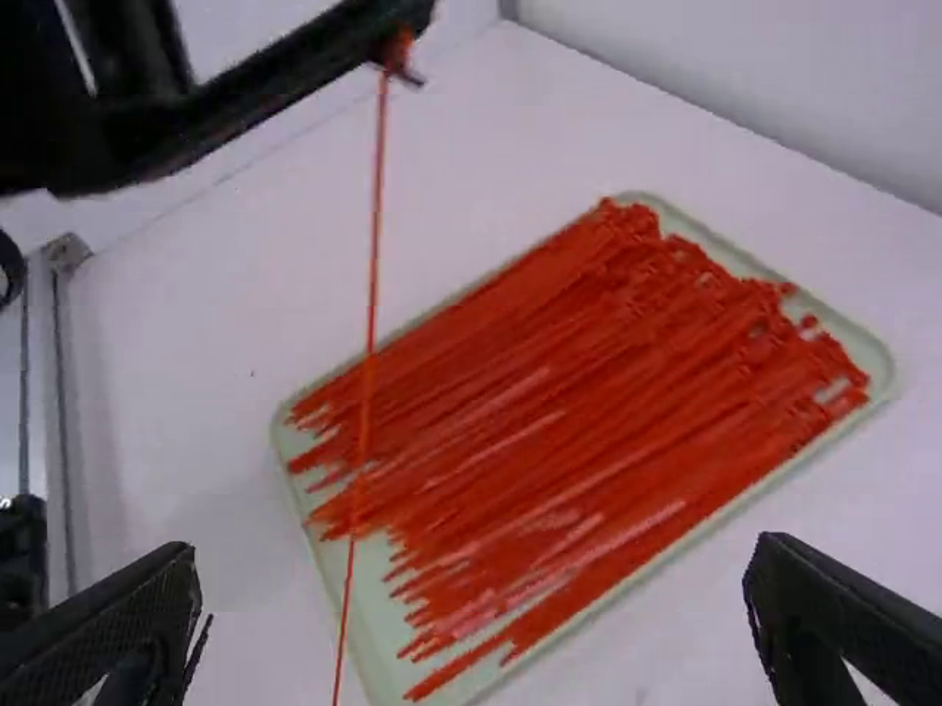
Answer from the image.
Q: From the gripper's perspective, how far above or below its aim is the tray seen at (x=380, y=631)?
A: 0.225 meters down
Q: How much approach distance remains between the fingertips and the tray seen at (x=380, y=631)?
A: approx. 0.169 meters
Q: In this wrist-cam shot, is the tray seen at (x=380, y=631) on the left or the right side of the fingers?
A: left
